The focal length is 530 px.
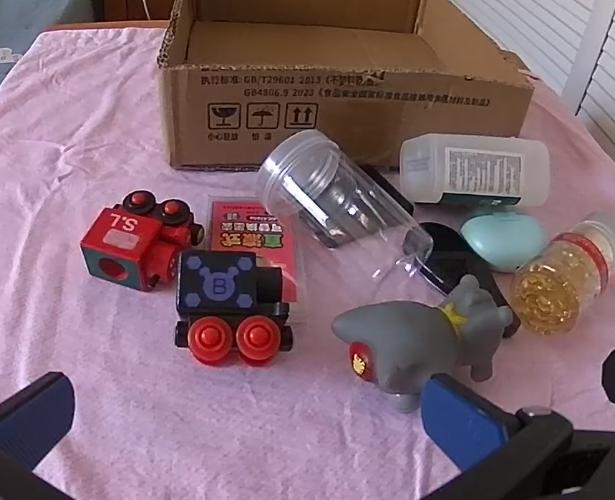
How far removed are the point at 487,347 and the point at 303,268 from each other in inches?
4.30

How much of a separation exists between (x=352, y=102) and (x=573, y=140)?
0.254m

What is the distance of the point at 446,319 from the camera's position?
0.237 meters

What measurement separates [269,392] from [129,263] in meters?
0.094

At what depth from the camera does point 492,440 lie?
0.333 ft

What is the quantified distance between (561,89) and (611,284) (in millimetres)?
635

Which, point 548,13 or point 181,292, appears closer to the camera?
point 181,292

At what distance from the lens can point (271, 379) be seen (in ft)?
0.810

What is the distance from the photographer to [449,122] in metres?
0.348

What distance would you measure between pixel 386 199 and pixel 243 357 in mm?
108

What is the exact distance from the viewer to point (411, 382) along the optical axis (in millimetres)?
212

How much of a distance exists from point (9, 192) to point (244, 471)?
0.791 ft

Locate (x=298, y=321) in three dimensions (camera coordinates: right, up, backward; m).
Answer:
(-0.004, -0.037, -0.272)

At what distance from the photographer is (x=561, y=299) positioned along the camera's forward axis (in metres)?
0.265

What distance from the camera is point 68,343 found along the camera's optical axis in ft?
0.802

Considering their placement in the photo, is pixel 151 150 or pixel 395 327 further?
pixel 151 150

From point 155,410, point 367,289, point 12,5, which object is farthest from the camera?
point 12,5

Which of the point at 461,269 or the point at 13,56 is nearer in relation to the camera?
the point at 461,269

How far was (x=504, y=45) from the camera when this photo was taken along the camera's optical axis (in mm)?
1001

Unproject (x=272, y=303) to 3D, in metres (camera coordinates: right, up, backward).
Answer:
(-0.016, -0.024, -0.240)

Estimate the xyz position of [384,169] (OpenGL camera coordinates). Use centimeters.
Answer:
(5.5, 5.7, -37.3)

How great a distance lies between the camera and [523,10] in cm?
91.4

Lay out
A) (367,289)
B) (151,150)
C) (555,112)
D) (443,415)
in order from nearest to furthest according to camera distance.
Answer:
(443,415) → (367,289) → (151,150) → (555,112)
